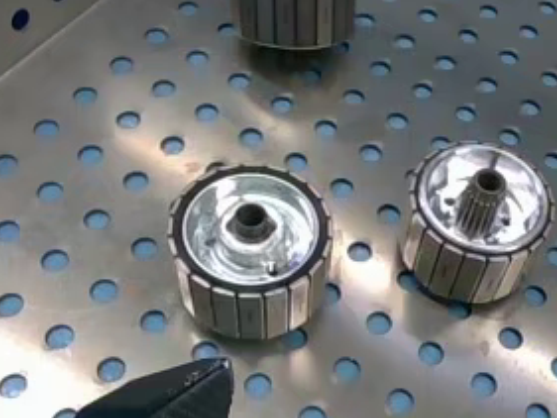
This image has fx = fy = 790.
Relative to the camera, the surface at x=256, y=379 sits at a depth of 202 mm.
The distance separating the surface at x=50, y=262 and the surface at x=339, y=210 is roughly 80 mm.
The range from the camera to the surface at x=92, y=389 is 198 mm.
